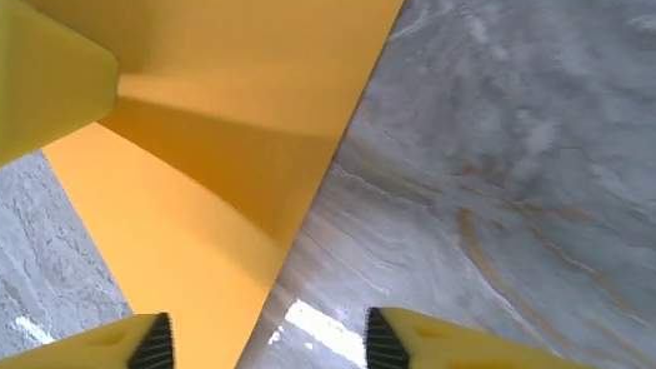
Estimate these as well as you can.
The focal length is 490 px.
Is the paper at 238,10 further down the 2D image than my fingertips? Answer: No.
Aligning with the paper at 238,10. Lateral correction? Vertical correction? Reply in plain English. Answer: The planar move that aligns the end effector with the paper at 238,10 is 0.8 cm left and 4.8 cm up.
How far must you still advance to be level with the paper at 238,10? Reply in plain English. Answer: Ignoring sideways offset, the paper at 238,10 is ahead of the fingertips along the tool axis by 7.5 cm.
